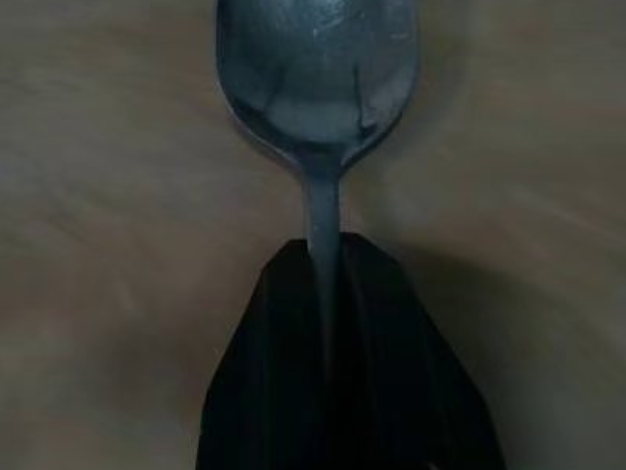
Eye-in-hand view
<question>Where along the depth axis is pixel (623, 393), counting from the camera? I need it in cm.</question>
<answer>Roughly 9.7cm.</answer>
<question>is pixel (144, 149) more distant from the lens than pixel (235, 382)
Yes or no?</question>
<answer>Yes.</answer>
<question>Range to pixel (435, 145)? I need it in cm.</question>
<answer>Roughly 9.6cm.</answer>
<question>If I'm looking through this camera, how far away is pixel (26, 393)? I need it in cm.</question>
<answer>Roughly 9.7cm.</answer>
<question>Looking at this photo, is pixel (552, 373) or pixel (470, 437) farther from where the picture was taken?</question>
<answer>Pixel (552, 373).</answer>
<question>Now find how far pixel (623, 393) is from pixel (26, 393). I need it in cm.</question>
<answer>Roughly 8.8cm.</answer>
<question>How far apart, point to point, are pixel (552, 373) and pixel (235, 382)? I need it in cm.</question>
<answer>Roughly 4.9cm.</answer>
